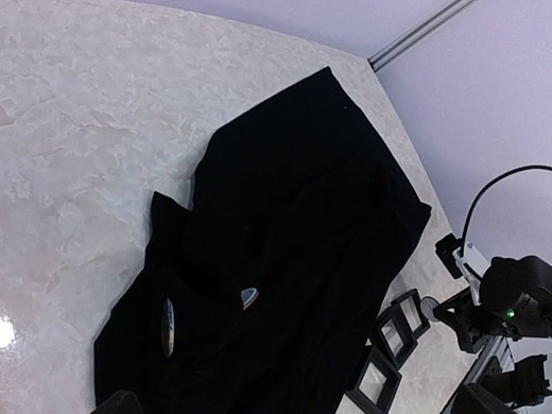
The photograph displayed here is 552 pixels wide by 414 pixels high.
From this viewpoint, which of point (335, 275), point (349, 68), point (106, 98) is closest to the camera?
point (106, 98)

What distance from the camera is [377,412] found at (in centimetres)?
37.8

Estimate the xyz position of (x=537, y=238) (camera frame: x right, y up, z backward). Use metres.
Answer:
(0.556, -0.062, -0.656)

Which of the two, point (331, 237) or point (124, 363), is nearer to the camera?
point (124, 363)

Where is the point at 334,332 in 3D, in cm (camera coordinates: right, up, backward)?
(6.5, -13.9, -39.2)

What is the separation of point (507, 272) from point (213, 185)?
0.311 metres

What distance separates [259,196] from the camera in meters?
0.423

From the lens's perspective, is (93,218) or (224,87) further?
(224,87)

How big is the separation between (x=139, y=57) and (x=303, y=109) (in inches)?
10.20

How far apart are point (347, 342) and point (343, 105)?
41.6 centimetres

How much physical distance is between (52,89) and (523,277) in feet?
1.608

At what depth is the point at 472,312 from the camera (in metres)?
0.393

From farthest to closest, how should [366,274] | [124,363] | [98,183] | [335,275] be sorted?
[366,274], [335,275], [98,183], [124,363]

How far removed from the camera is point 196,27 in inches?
19.29

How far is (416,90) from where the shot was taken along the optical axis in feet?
2.750

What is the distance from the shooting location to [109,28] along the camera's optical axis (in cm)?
39.1

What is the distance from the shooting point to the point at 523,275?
0.953ft

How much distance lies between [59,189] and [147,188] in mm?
86

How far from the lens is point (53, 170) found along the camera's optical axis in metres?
0.290

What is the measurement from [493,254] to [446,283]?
202 mm

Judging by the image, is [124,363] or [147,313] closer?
[124,363]

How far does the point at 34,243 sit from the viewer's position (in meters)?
0.257

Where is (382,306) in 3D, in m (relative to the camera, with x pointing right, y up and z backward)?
(0.148, -0.137, -0.490)
